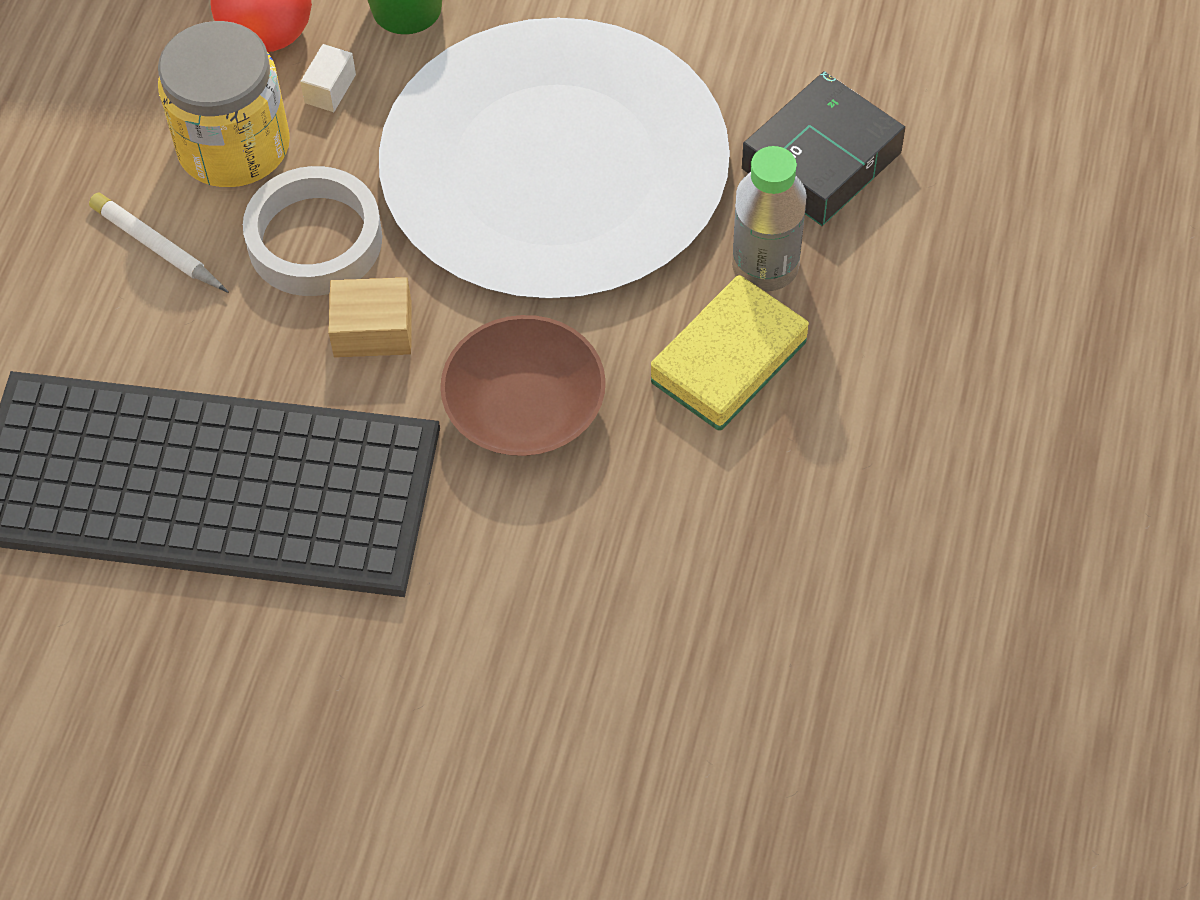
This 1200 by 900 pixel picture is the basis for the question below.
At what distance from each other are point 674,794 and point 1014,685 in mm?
230

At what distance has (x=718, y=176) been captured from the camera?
1.627 m

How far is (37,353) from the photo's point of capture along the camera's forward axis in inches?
62.16

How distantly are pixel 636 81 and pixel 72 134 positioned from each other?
421 millimetres

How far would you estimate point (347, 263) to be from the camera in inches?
62.36

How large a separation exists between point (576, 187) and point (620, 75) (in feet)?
0.343

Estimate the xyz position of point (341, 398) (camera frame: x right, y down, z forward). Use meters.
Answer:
(-0.178, -0.036, 1.556)

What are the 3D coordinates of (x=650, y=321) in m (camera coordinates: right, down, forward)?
(0.035, -0.090, 1.584)

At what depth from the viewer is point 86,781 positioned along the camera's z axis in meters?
1.417

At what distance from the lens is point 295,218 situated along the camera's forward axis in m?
1.634

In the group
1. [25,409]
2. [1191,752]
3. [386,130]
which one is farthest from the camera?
[386,130]

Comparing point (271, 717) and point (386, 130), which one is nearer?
point (271, 717)

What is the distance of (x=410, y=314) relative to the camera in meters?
1.580

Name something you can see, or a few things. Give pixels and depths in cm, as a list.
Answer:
- bowl (523, 385): 155.4 cm
- marker (153, 240): 161.1 cm

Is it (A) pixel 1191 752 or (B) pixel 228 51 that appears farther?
(B) pixel 228 51

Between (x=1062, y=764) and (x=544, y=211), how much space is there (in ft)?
1.772

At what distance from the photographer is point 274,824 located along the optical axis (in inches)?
55.12

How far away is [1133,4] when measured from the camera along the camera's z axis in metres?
1.723
